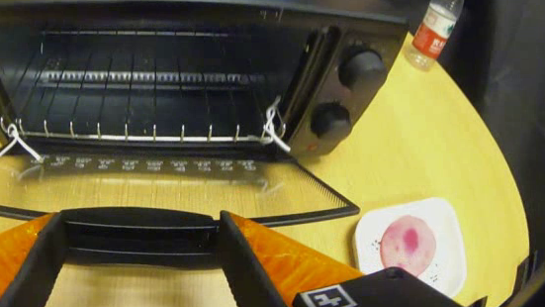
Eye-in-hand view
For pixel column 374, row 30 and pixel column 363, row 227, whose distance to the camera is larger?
Seen from the camera, of pixel column 374, row 30 and pixel column 363, row 227 the further one is pixel column 363, row 227.
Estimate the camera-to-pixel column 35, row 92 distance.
From the viewpoint of this photo, pixel column 35, row 92 is 231 mm away.
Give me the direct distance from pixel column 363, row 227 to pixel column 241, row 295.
The actual distance between pixel column 363, row 227 and pixel column 241, row 295 is close to 216 mm.
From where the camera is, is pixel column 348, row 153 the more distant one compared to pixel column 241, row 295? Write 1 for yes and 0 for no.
1
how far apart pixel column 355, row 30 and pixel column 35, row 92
The actual distance between pixel column 355, row 30 and pixel column 35, row 92 is close to 285 mm.
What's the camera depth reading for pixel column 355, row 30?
Relative to the camera, pixel column 355, row 30 sits at a depth of 199 mm.
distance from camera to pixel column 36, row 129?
Relative to the camera, pixel column 36, row 129 sits at a depth of 219 mm.
